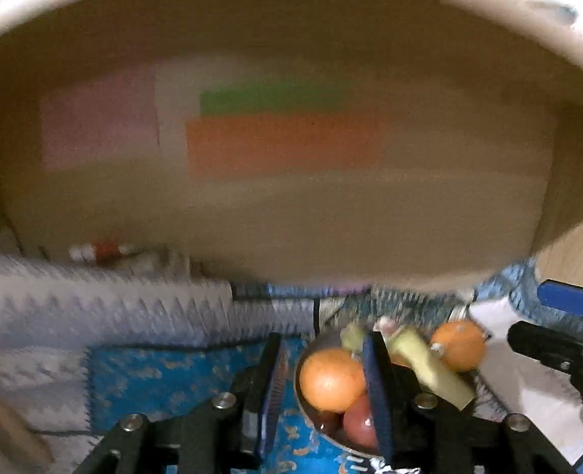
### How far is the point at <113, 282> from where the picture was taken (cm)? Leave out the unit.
19.4

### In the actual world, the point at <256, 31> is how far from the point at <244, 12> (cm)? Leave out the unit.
2.4

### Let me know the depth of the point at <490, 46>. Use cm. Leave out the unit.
27.4

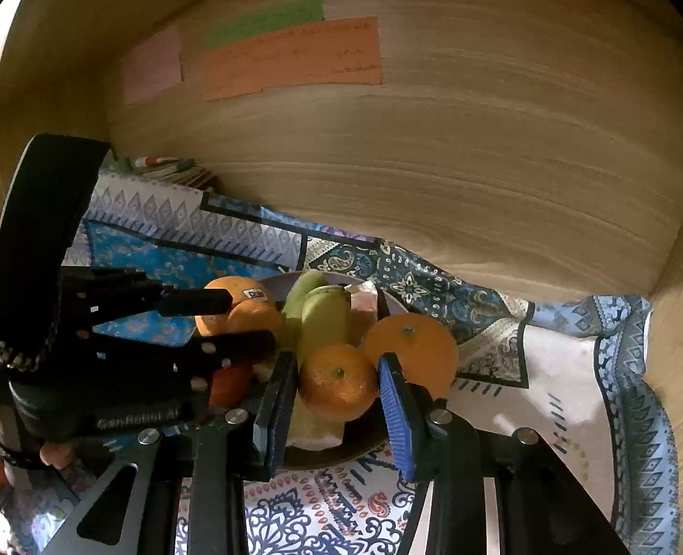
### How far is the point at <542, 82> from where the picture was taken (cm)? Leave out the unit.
14.7

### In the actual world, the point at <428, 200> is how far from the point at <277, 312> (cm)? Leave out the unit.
16.4

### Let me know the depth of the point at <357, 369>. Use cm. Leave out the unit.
11.0

